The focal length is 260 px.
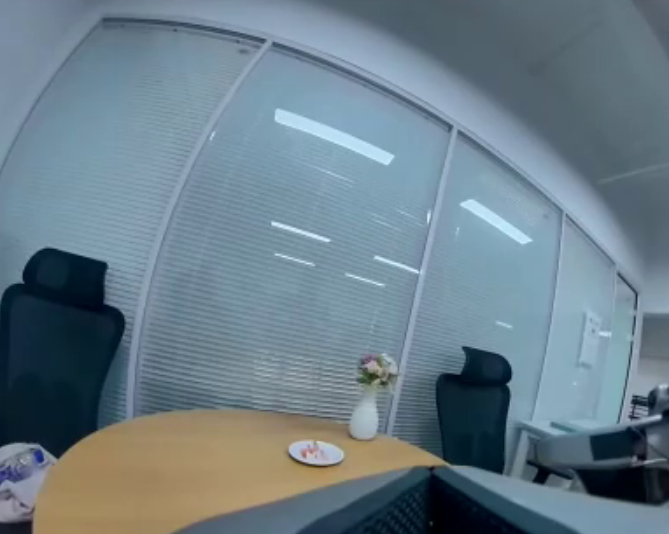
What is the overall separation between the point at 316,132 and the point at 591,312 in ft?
7.677

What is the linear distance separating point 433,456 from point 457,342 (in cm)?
63.5

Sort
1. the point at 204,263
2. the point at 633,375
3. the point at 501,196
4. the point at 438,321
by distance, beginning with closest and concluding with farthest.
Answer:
the point at 204,263, the point at 438,321, the point at 501,196, the point at 633,375

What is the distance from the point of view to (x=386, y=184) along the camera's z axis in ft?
4.119

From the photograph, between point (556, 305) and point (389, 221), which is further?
point (556, 305)

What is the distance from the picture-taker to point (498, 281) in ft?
4.223

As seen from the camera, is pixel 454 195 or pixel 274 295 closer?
pixel 274 295

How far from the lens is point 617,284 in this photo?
1701 millimetres

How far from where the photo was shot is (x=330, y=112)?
1.265 meters

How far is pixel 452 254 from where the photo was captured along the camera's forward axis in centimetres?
124.9

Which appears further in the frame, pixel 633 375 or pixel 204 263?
pixel 633 375

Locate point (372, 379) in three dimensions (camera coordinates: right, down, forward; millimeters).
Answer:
(109, 358, 795)

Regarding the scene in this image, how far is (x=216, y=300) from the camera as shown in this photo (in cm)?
103.3

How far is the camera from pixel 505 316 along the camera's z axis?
49.52 inches

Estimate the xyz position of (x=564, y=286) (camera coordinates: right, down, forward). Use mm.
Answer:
(1617, 60, 1427)

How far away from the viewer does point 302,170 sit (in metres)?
1.185

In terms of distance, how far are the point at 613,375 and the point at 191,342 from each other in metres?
3.396

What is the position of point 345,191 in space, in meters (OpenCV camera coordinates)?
(0.042, -0.335, 1.210)

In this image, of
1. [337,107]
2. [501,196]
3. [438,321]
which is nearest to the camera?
[438,321]

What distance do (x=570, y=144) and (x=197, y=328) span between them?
3.019m

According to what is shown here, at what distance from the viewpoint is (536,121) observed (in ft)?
5.498

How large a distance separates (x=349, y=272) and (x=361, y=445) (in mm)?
690

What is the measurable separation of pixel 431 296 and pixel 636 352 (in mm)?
3038
